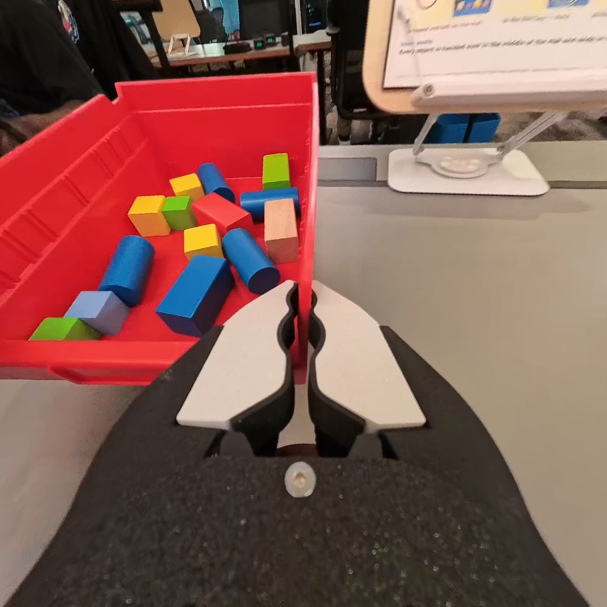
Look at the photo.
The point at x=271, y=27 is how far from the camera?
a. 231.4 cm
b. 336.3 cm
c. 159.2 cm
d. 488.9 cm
a
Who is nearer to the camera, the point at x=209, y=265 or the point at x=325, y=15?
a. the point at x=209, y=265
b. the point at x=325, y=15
a
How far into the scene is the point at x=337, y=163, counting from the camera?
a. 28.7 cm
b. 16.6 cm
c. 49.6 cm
c
